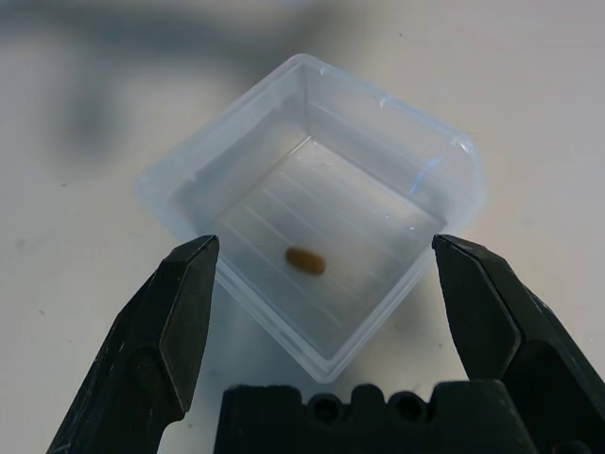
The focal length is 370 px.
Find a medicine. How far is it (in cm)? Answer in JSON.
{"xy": [305, 260], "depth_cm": 17.5}
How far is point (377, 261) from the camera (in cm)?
16.9
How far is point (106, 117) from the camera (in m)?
0.244
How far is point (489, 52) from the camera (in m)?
0.222
